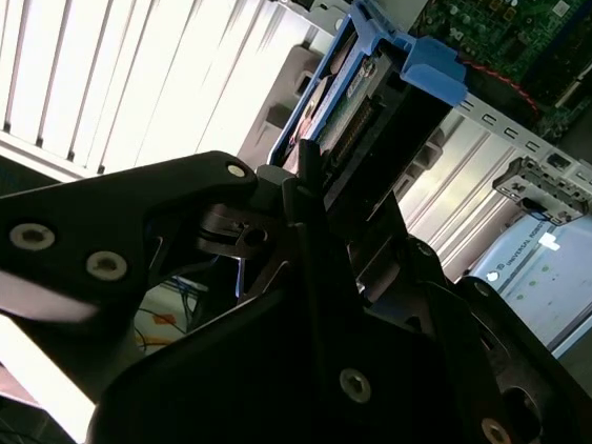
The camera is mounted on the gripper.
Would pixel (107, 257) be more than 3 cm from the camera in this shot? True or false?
True
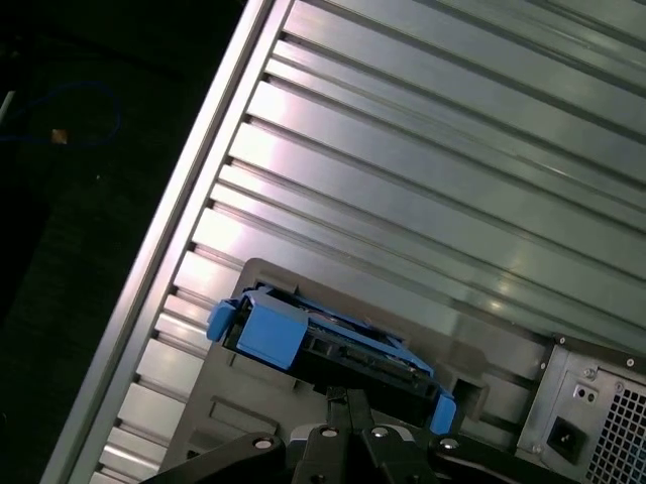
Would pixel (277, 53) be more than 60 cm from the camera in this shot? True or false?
False
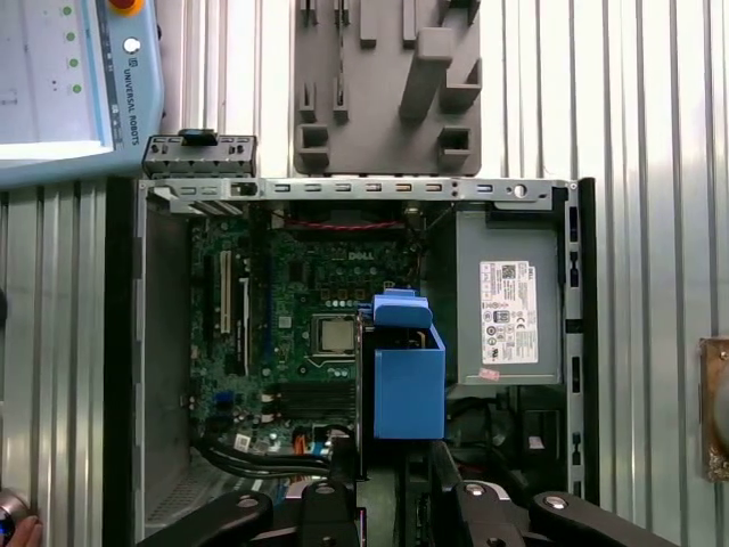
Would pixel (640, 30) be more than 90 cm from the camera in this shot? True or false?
False
